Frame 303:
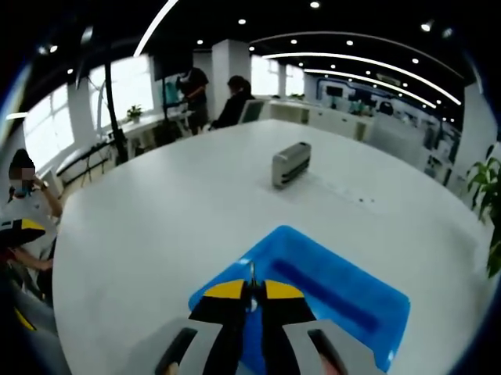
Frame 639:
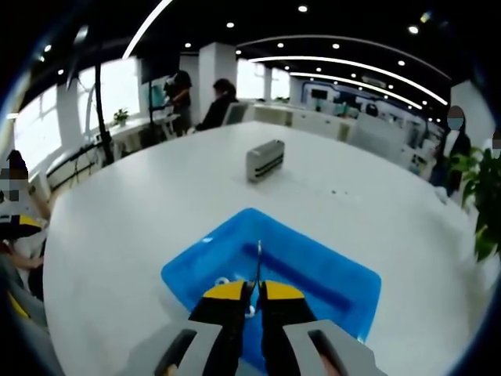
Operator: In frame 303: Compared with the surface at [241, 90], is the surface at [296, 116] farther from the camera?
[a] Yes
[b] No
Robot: a
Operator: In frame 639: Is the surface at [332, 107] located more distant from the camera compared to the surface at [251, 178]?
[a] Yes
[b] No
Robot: a
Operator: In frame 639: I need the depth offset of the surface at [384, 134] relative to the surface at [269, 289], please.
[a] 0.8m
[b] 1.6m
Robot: a
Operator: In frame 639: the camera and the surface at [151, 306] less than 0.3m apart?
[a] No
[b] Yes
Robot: b
